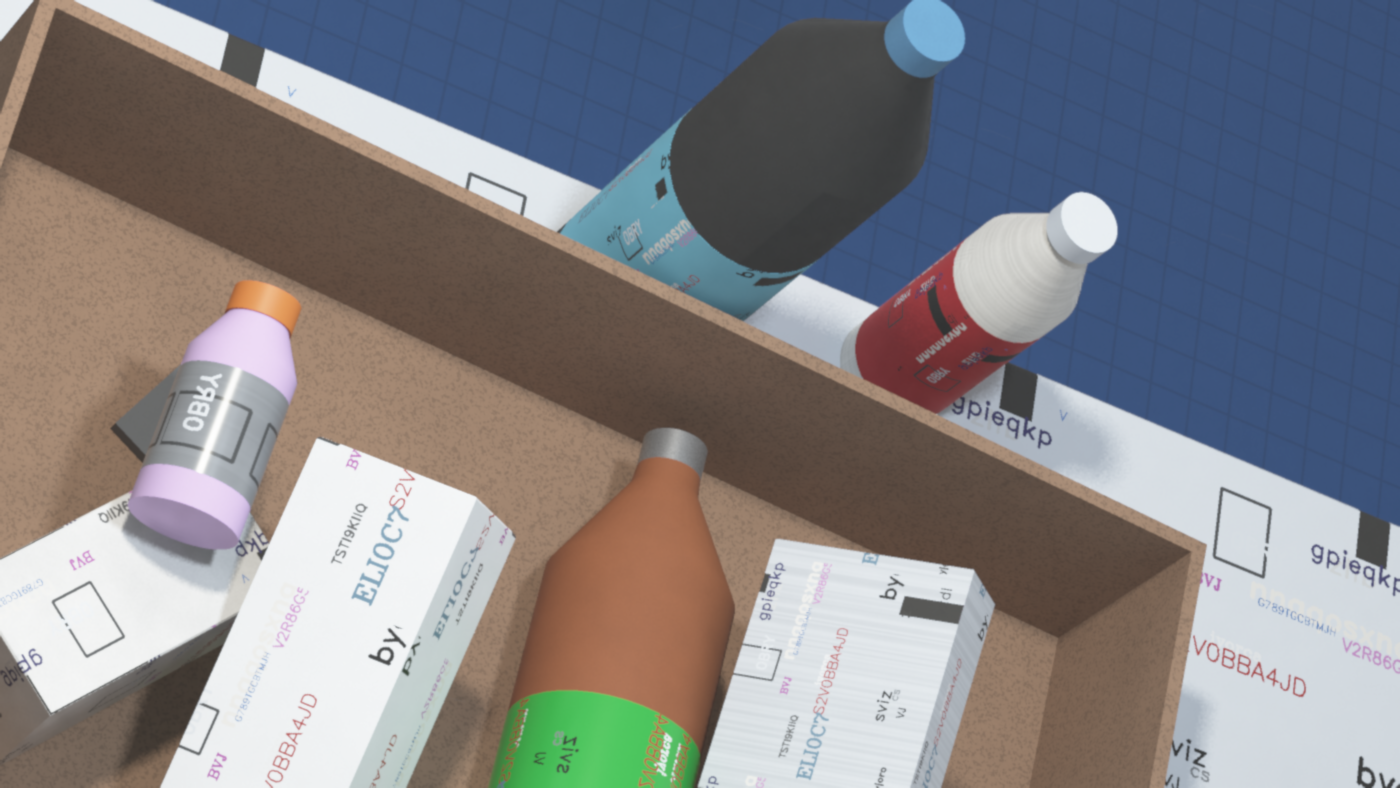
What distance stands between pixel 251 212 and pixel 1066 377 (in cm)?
152.9

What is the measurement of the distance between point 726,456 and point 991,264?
0.501 feet

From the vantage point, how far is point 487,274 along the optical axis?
2201mm

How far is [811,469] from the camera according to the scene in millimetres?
2285

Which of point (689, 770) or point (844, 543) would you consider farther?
point (844, 543)

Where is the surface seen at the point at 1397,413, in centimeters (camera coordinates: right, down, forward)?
(53.9, 1.5, 379.5)

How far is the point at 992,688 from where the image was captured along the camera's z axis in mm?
2339

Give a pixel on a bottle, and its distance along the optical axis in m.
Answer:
(980, 303), 2.276 m

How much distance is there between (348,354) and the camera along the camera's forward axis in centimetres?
223.8

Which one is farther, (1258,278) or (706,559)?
(1258,278)

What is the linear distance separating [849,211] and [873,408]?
13.5cm

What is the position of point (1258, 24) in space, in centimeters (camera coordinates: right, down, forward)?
(44.2, -29.2, 388.5)

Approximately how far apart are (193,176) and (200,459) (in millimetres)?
196

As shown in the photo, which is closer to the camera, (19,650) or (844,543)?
(19,650)

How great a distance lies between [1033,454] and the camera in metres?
2.411

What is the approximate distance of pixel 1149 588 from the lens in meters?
2.301

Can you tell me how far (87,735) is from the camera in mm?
2099

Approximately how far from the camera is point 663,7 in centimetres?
360.4
